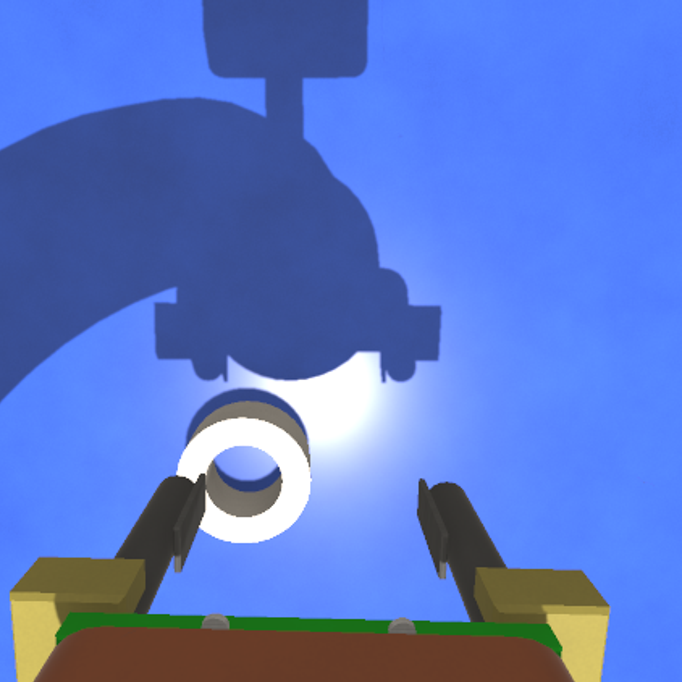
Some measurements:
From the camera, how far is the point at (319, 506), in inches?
It's 8.7 inches away.

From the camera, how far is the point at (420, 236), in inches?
It's 7.7 inches away.

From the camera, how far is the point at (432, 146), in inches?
It's 7.4 inches away.

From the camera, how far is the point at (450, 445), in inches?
It's 8.6 inches away.

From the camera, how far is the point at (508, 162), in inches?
It's 7.5 inches away.

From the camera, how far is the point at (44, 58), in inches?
It's 6.6 inches away.

